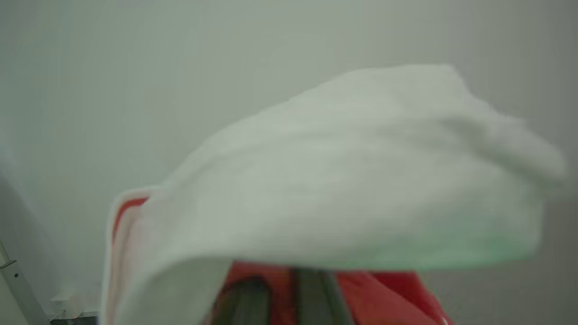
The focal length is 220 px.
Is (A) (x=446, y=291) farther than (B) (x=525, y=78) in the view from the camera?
Yes

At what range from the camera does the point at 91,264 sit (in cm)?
78.0

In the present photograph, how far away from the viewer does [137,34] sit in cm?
59.2

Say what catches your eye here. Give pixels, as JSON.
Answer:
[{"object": "white panel", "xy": [343, 180]}]

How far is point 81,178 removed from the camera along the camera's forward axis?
701mm

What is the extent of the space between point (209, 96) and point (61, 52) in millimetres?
452

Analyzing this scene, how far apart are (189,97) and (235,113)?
0.140 metres

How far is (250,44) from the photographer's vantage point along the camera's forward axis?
0.597 meters

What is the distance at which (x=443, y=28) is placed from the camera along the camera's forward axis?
22.48 inches

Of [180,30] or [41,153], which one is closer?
[180,30]

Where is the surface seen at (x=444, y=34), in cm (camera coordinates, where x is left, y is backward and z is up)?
(-42.0, -57.5, 39.3)

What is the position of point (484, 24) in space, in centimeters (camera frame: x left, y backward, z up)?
(-52.9, -56.4, 42.2)

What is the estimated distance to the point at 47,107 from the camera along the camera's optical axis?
2.112 ft

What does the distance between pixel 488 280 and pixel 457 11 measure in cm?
81.8

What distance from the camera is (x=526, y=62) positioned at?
58.5cm

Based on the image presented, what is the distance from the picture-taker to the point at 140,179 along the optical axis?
27.55 inches

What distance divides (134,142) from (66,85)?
0.841 feet
